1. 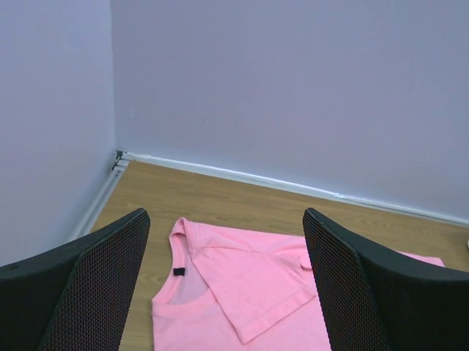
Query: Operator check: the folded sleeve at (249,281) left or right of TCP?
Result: right
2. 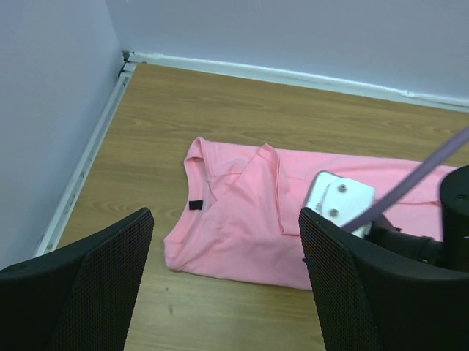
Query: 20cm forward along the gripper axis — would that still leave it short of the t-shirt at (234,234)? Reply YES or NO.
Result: NO
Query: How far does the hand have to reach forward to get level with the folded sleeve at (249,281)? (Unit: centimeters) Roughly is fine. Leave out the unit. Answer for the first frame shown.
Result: 10
